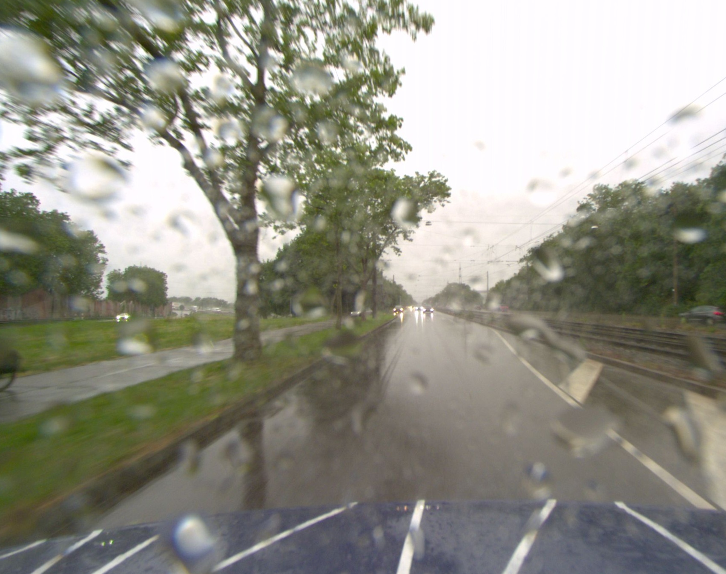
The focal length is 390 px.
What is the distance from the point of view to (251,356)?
9.38m

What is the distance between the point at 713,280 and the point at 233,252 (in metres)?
40.4

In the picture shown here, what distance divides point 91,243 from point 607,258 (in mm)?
92500

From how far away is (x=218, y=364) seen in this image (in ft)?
39.7

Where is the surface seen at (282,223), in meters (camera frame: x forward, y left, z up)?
(20.95, 3.84, 3.18)

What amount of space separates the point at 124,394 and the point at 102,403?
0.48 meters

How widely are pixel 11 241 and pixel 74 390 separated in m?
55.0

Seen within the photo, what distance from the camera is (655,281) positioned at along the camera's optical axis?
39.2 metres

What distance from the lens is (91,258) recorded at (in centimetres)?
7675

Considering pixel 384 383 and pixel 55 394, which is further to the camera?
pixel 55 394

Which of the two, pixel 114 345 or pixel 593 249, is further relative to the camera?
pixel 593 249

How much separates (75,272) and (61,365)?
6925 cm

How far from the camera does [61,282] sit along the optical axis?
70085 millimetres

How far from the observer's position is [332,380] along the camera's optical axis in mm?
8885

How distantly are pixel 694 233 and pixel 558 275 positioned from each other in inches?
1072

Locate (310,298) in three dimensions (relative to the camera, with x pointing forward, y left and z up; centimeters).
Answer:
(7175, 868, -210)

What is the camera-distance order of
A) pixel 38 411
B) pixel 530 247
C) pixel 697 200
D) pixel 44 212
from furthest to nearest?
pixel 530 247
pixel 44 212
pixel 697 200
pixel 38 411

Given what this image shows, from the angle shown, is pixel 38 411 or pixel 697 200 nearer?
pixel 38 411

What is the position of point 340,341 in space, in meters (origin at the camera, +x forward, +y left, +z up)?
(15.57, 0.75, -2.17)

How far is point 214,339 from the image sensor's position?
2002cm

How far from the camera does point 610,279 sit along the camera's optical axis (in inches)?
1831

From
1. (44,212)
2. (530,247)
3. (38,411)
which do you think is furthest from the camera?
(530,247)

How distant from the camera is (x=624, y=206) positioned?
4510cm
